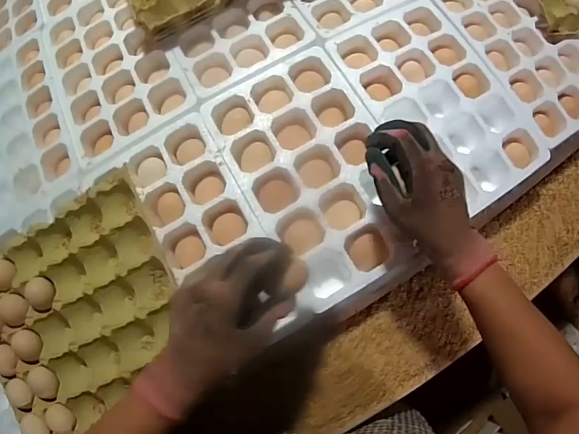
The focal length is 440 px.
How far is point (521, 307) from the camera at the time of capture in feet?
1.10

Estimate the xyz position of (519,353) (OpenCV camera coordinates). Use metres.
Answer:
(0.192, 0.121, 0.321)

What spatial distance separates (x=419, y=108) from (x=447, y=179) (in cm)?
18.9

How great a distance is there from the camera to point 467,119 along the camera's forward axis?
51.5 centimetres

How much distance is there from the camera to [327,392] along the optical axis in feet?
1.73

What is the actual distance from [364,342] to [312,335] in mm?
67

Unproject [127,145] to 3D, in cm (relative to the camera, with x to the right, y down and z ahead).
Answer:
(-20.9, -8.8, 52.7)

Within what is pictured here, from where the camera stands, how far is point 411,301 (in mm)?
543

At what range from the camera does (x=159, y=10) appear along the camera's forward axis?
19.98 inches

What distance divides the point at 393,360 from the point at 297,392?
0.431 ft

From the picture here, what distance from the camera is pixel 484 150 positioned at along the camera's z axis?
50.6cm

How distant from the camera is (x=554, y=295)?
117.7cm

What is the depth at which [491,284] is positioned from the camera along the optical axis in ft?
1.15

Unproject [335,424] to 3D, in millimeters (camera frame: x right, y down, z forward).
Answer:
(58, 281, 536)

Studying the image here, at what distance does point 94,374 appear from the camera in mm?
445
